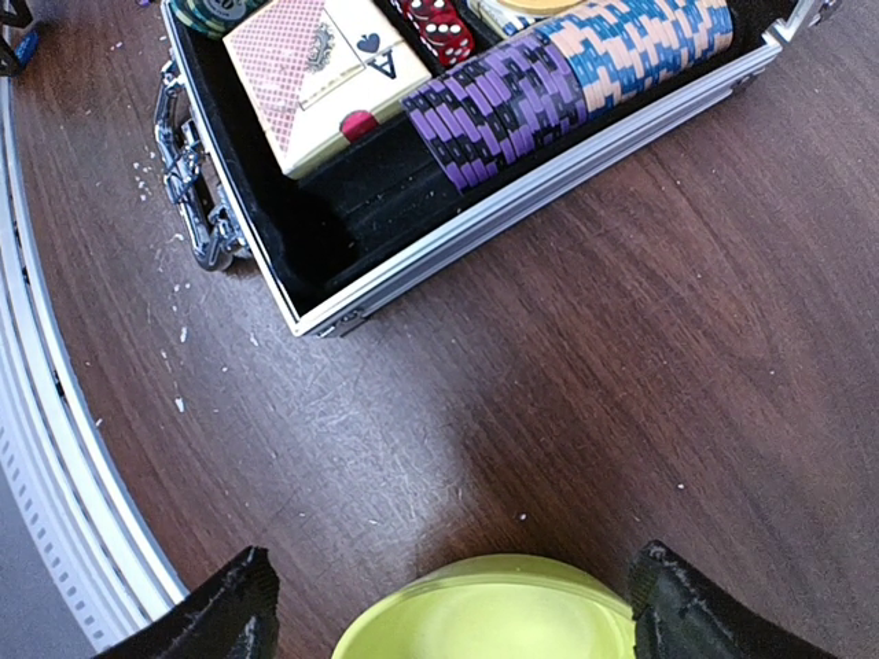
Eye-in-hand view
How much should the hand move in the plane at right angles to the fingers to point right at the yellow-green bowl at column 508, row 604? 0.022 m to the right, then 0.073 m down
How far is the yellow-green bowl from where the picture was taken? approx. 0.156 m
